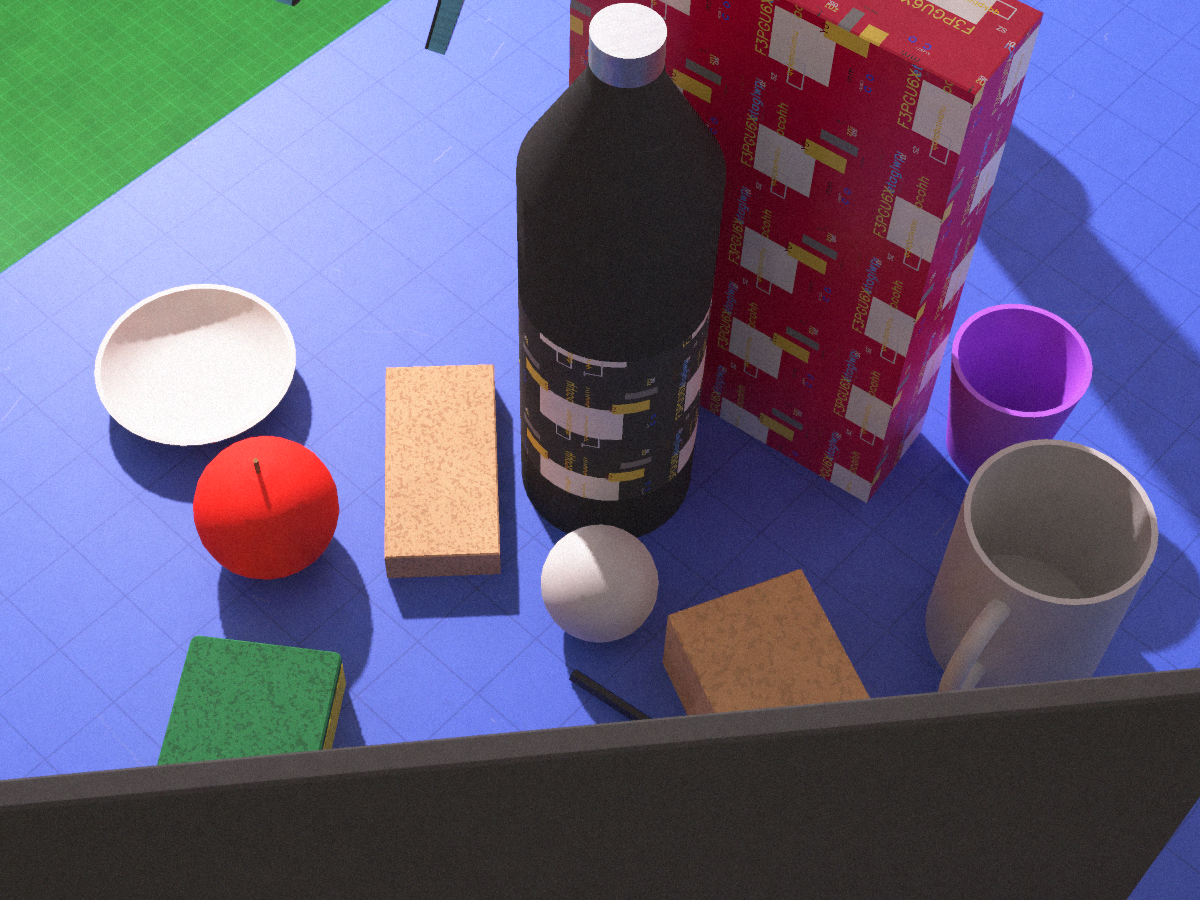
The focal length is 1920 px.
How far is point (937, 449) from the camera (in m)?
1.010
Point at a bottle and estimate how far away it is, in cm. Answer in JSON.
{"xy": [615, 284], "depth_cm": 79.9}
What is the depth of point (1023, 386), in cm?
100.3
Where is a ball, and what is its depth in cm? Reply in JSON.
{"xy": [599, 583], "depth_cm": 90.0}
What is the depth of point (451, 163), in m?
1.111
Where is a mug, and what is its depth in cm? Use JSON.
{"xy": [1046, 547], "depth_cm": 95.7}
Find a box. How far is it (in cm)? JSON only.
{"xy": [441, 472], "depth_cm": 97.0}
